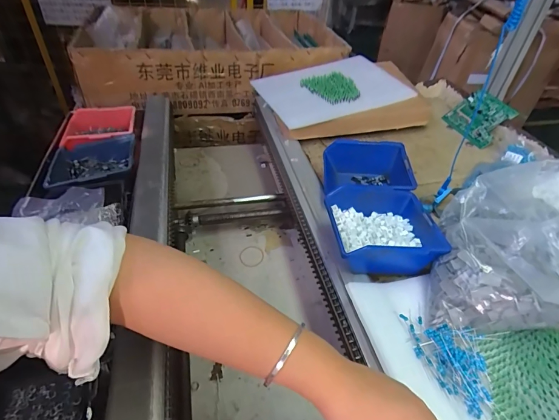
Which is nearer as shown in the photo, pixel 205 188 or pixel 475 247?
pixel 475 247

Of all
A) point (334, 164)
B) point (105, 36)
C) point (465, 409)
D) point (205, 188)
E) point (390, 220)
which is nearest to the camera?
point (465, 409)

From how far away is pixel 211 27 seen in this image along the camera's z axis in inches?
45.38

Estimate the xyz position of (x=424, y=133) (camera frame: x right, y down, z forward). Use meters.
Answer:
(0.311, -0.165, 0.735)

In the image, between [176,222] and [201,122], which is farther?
[201,122]

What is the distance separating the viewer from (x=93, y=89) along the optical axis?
2.818 ft

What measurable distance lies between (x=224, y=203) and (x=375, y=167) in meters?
0.29

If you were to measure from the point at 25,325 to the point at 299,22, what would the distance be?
123.7 centimetres

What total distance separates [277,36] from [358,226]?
953mm

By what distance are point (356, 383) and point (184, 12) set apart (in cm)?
126.3

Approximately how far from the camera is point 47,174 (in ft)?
1.95

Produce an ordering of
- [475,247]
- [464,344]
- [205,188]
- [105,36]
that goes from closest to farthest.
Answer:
[464,344] → [475,247] → [205,188] → [105,36]

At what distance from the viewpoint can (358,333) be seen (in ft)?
1.26

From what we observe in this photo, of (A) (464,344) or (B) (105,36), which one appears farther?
(B) (105,36)

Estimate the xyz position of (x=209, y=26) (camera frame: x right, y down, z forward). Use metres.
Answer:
(-0.235, -0.616, 1.147)

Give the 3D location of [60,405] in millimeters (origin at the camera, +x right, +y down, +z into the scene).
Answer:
(-227, 202, 354)

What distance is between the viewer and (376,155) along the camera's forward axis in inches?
23.18

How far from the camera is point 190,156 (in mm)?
863

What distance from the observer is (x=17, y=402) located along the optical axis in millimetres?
355

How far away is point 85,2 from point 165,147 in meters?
2.22

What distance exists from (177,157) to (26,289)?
67.0 cm

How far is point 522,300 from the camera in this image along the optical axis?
0.36m

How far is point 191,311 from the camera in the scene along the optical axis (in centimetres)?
28.1
